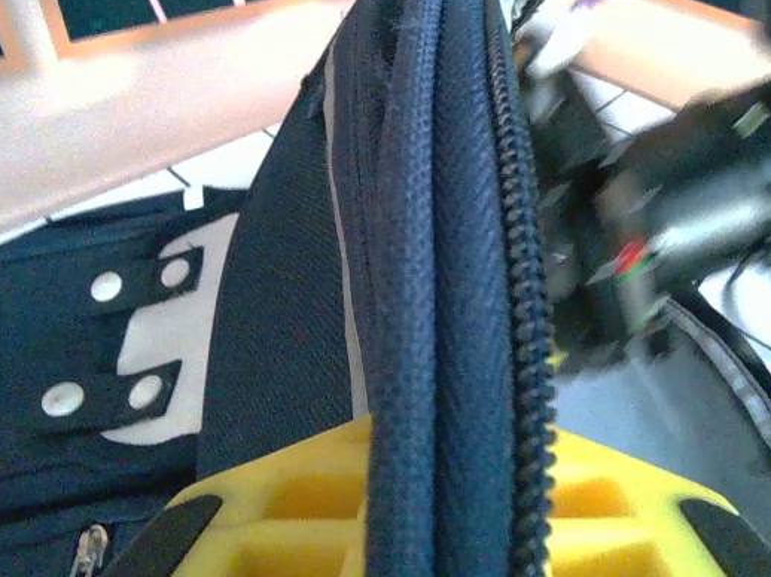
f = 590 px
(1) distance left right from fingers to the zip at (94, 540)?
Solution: Just about 159 mm left.
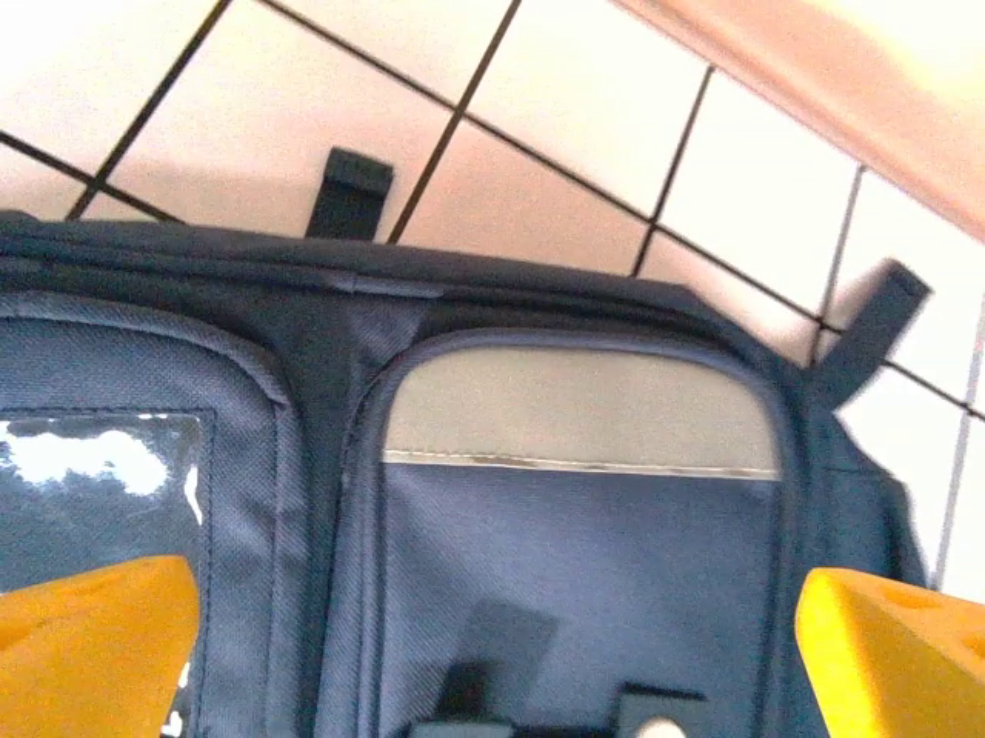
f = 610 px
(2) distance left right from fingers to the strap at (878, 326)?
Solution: Just about 191 mm right.
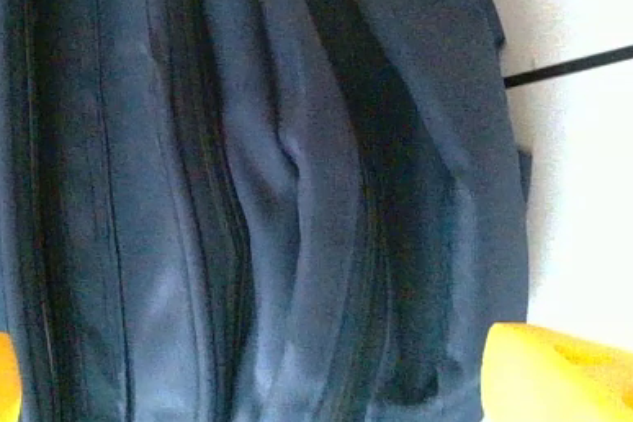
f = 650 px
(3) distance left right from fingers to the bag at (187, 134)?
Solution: Just about 14 mm left.
